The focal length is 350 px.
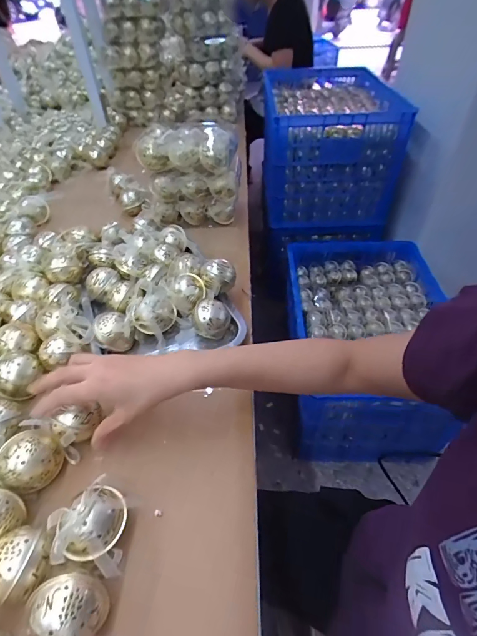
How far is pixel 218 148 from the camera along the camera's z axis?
61.9cm

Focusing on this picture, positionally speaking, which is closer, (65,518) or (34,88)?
(65,518)

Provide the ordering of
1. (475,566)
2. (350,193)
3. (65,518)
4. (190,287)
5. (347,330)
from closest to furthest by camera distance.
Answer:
(475,566), (65,518), (190,287), (347,330), (350,193)

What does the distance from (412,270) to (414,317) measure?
0.854 feet

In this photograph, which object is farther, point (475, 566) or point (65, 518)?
point (65, 518)

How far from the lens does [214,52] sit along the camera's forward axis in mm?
1111

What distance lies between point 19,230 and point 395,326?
3.440 ft

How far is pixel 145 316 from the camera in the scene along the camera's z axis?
18.99 inches

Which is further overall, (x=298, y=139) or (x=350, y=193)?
(x=350, y=193)

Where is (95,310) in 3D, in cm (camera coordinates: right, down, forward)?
(-22.7, -1.2, 55.4)

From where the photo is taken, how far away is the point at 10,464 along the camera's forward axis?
0.345m

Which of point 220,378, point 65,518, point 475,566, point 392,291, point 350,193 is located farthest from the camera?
point 350,193

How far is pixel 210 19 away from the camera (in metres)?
1.036

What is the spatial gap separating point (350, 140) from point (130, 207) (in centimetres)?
88.2

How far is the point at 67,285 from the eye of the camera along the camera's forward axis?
0.540 meters

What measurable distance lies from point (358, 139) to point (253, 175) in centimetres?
154.2

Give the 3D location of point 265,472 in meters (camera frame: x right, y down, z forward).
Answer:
(0.087, 0.505, 1.148)

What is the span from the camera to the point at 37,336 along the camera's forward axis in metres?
0.489

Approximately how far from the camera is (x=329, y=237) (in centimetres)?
151.0

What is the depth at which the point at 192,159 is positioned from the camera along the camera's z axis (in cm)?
62.6

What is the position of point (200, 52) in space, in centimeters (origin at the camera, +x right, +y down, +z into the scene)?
(-11.6, -81.3, 107.4)

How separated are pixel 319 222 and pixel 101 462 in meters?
1.305

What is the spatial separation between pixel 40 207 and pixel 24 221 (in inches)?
3.38
